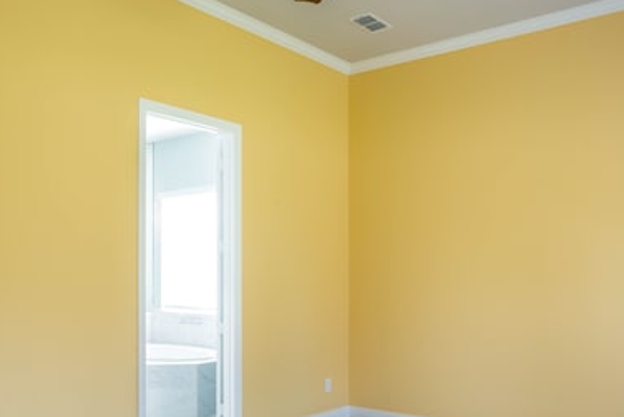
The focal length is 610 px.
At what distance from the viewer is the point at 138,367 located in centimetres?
366

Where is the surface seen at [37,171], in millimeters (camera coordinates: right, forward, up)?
(-1474, 3242, 195)

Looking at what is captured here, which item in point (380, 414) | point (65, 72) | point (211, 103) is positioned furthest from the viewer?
point (380, 414)

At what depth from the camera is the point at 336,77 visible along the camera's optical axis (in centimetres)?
550

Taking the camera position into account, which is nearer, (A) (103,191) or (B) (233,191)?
(A) (103,191)

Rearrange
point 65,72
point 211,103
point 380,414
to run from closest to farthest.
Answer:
1. point 65,72
2. point 211,103
3. point 380,414

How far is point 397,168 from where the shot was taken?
5.25 metres

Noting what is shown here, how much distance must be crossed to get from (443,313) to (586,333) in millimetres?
1062

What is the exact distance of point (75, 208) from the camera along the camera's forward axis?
3401 millimetres

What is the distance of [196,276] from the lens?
6986 millimetres

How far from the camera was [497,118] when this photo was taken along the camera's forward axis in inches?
187

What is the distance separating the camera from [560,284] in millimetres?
4369

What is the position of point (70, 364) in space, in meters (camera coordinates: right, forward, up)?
(-1.34, 3.31, -0.86)

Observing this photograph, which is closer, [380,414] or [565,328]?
[565,328]

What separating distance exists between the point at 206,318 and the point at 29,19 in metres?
3.99

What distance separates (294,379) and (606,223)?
2.55m

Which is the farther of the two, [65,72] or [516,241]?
[516,241]

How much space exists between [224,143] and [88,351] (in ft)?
5.82

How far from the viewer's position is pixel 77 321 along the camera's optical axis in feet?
11.0

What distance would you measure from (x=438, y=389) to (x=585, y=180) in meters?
1.94

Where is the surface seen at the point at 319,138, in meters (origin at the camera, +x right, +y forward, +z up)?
(0.06, 5.27, 0.60)

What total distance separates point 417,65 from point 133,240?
2842 mm

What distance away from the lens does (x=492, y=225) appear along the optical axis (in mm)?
4706
